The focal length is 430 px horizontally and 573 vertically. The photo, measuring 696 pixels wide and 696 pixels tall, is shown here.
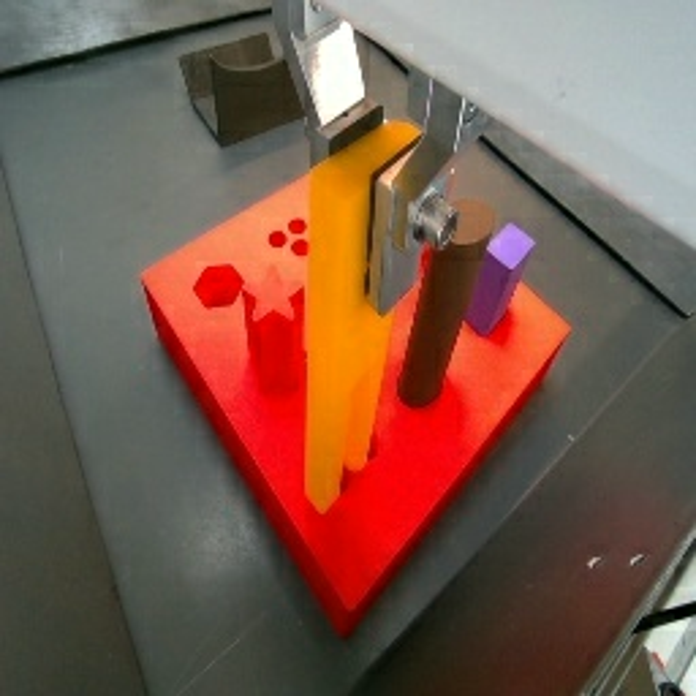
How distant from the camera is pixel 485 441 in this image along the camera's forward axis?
0.267 m

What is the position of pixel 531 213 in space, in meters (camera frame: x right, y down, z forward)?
(0.211, -0.113, 0.466)

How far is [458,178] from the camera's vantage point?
0.487m

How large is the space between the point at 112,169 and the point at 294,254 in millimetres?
247

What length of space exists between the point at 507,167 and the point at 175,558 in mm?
468

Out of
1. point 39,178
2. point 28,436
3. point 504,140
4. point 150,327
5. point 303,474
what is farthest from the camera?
point 504,140

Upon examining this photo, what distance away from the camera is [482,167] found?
50.3 cm

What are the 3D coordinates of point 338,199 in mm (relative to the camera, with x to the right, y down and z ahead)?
(0, -30, 114)

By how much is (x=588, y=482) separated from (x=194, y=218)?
1.217ft

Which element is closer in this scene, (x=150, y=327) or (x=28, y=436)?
(x=28, y=436)

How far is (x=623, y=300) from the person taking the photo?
1.341 feet

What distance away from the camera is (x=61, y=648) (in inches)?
8.29

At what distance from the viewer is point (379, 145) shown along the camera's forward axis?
125 millimetres

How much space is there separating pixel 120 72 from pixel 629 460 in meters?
0.630

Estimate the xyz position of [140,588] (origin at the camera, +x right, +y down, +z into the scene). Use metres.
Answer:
(-0.121, 0.108, 0.256)

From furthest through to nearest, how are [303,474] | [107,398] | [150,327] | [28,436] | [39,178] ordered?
[39,178], [150,327], [107,398], [28,436], [303,474]

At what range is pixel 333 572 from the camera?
0.221 metres

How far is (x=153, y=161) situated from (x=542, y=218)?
0.426 meters

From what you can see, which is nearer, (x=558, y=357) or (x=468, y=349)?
(x=468, y=349)

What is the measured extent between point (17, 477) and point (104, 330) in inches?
4.76

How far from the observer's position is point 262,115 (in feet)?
1.614

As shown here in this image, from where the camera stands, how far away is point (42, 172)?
1.432 feet

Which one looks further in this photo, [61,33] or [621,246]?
[61,33]
